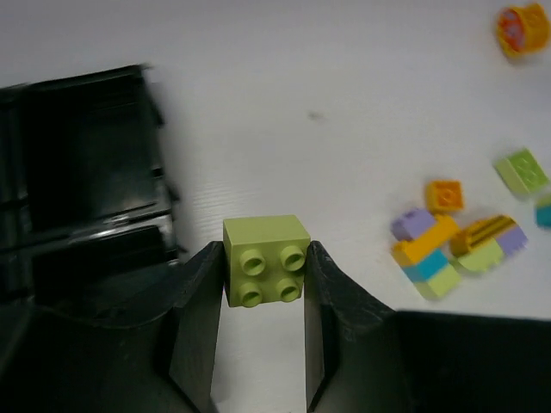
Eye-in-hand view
The camera sees the surface at (250, 90) at a depth of 15.3 in.
Between the surface at (319, 314) and the surface at (365, 130), the one lying at greater depth is the surface at (365, 130).
The z-distance from the camera to the surface at (498, 178) is 15.2 in.
The distance from the surface at (498, 178) to the surface at (319, 314) is 15.8 in.
The z-distance from the camera to the surface at (231, 21) is 16.1 in.
